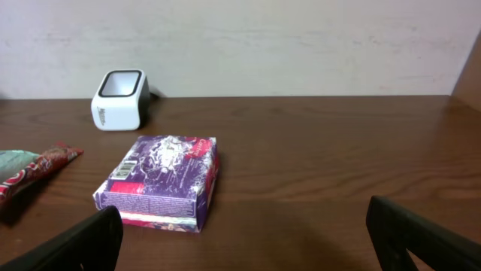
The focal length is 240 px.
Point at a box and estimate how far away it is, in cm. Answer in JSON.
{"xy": [158, 187], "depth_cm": 26.0}
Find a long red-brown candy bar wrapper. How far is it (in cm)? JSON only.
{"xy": [55, 157], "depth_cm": 36.1}
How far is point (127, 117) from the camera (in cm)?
45.4
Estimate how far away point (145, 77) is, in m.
0.50
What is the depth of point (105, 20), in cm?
51.5
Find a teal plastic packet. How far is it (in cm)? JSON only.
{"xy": [16, 158], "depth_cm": 34.7}
